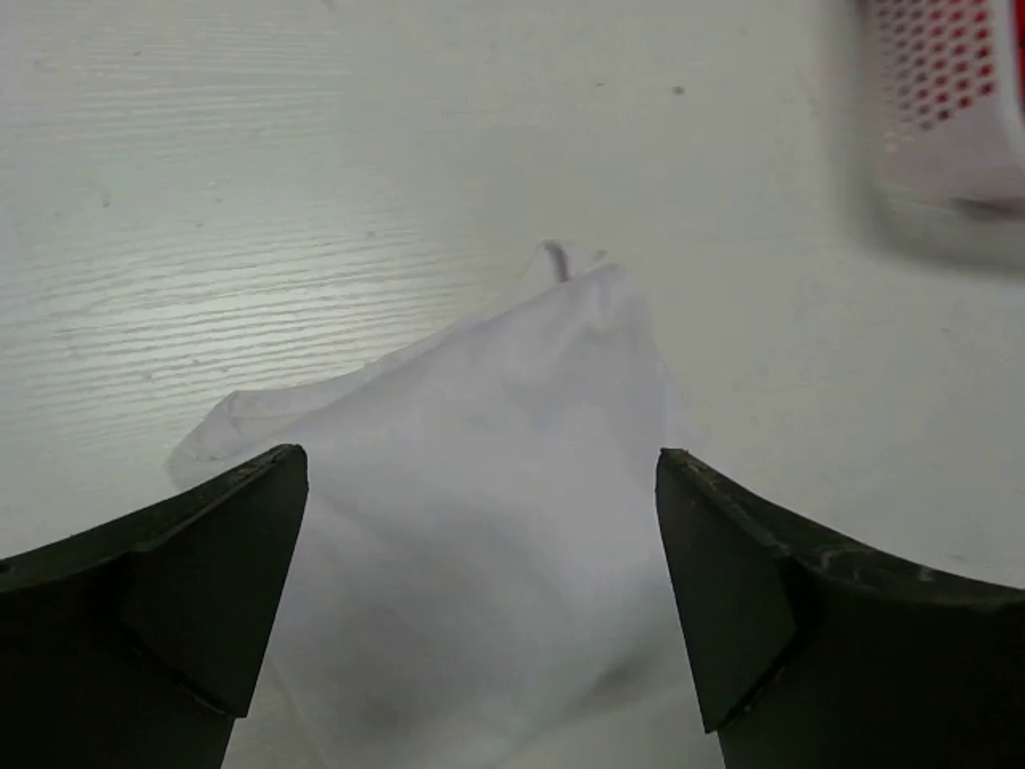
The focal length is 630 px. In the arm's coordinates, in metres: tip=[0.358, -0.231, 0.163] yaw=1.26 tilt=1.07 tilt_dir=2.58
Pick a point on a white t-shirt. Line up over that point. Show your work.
White t-shirt: at (481, 545)
Going straight down, the gripper lands at: (354, 464)
Gap right in the image ≈ 0.062 m
Gap up in the image ≈ -0.038 m
Image right, in the arm's axes = (cos(yaw), sin(yaw)) = (cos(1.26), sin(1.26)) = (0.306, 0.952)
Image up, in the arm's axes = (-sin(yaw), cos(yaw)) = (-0.952, 0.306)
Move = gap right × image right + gap up × image up = 0.062 × (0.306, 0.952) + (-0.038) × (-0.952, 0.306) = (0.055, 0.047) m
New position = tip + move = (0.358, -0.231) + (0.055, 0.047) = (0.413, -0.184) m
Distance to move = √(0.055² + 0.047²) = 0.072 m
Lined up already (within 0.02 m)? 0.072 ≥ 0.02, so no
